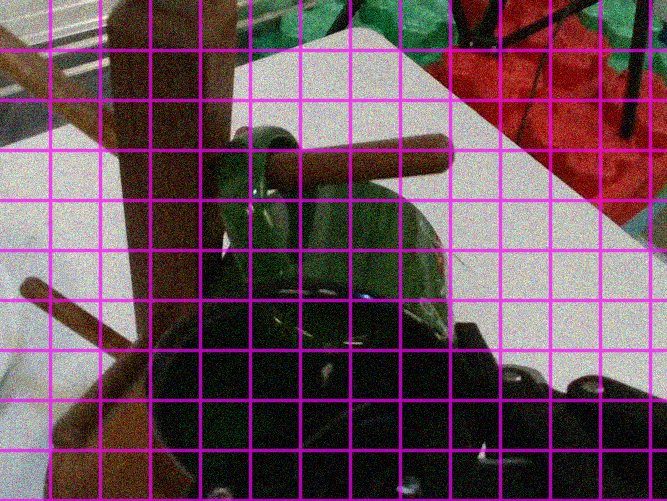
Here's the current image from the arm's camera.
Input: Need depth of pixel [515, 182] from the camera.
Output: 24 in
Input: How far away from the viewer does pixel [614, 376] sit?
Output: 19 in
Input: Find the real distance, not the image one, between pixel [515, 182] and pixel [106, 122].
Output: 20 in
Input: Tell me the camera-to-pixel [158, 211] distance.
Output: 6 in
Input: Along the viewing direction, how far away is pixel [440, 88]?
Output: 27 in
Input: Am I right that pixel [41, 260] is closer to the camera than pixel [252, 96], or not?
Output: yes
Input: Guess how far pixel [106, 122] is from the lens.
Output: 6 in
